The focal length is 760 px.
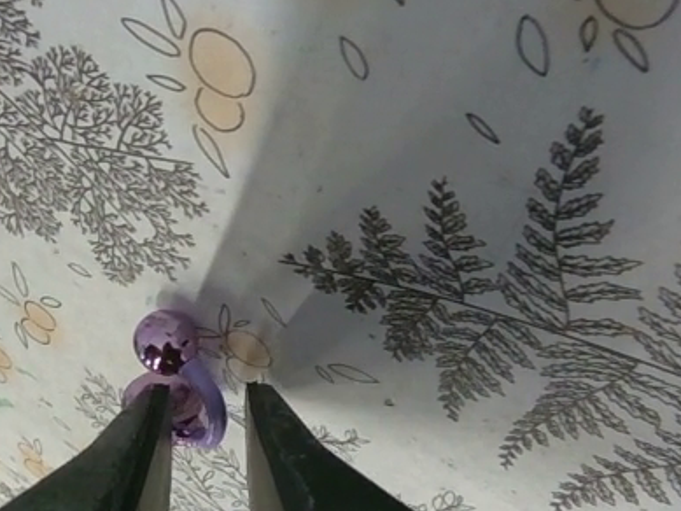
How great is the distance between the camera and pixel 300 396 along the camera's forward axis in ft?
0.492

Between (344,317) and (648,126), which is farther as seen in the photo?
(344,317)

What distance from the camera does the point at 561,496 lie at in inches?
5.36

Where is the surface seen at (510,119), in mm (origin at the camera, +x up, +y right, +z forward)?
(16, 20, 97)

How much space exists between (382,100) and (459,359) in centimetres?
4.6

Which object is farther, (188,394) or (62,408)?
(62,408)

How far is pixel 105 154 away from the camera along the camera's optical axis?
13.0 cm

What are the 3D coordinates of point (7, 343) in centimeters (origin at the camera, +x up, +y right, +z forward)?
(-2.4, -8.9, 19.2)

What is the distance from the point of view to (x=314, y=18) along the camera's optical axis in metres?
0.098

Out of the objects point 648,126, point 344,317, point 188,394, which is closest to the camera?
point 648,126

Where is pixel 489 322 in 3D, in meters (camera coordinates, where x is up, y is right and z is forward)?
(-0.010, 0.022, 0.118)

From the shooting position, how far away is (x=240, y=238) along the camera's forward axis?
5.08 inches

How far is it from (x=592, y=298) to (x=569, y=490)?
0.142 feet

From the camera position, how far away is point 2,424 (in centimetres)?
23.0

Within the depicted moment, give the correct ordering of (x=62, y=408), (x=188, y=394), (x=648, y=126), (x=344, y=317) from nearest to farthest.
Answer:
(x=648, y=126) < (x=344, y=317) < (x=188, y=394) < (x=62, y=408)

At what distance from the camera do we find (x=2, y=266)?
0.168 meters

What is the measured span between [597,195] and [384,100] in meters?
0.029

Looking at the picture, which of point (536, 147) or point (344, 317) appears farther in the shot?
point (344, 317)

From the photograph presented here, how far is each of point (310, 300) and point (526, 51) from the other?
0.186ft

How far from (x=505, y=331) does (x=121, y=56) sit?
0.234 feet

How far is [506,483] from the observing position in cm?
14.0

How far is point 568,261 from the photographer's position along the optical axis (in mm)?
106

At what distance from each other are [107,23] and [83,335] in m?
0.085
